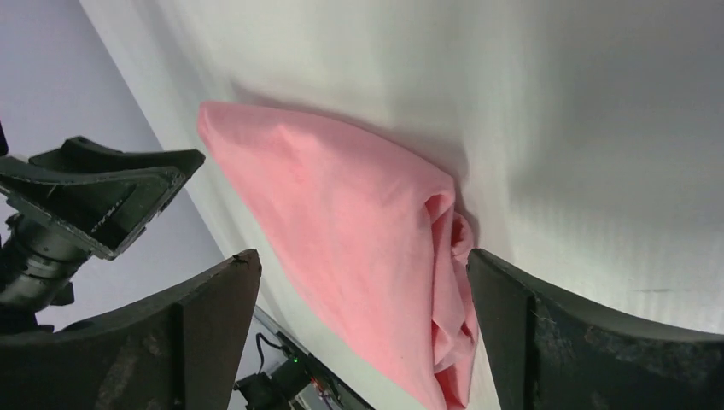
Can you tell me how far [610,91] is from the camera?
11.2 centimetres

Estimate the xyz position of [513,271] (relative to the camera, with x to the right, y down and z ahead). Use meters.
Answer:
(0.045, 0.019, 0.111)

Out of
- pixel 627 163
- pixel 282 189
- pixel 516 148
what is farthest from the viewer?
pixel 282 189

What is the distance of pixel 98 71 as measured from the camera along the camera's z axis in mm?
663

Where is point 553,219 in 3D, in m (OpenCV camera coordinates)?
(0.077, 0.004, 0.151)

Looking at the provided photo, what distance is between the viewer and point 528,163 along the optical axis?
146 mm

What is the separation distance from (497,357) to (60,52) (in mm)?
822

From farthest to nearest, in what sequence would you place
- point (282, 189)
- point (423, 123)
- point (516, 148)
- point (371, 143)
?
point (282, 189), point (371, 143), point (423, 123), point (516, 148)

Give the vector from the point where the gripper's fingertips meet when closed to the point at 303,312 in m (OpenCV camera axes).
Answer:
(-0.091, 0.134, 0.398)

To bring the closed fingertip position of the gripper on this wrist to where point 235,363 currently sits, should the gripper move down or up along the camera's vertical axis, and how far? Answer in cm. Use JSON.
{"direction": "down", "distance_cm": 3.2}

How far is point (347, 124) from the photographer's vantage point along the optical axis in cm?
21.4

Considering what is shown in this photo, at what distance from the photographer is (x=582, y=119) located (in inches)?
4.83

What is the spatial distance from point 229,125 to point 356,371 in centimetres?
37.0

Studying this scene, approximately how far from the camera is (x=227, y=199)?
528mm

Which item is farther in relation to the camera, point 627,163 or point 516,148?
point 516,148

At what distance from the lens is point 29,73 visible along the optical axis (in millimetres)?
606

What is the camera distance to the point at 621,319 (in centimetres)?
7.6

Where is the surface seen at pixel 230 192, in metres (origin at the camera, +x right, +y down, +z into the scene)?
(-0.185, -0.023, 0.504)

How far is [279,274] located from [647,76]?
1.618 ft

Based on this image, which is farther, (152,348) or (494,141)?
(494,141)

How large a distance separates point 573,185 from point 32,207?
33.8 centimetres

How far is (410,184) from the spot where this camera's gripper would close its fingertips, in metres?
0.043

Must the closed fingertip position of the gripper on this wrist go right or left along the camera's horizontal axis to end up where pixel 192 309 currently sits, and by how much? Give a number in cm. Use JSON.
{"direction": "left", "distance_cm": 4.2}

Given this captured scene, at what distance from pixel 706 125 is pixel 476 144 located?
0.075 meters

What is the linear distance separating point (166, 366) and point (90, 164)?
33.0cm

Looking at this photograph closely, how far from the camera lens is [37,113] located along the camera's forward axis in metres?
0.623
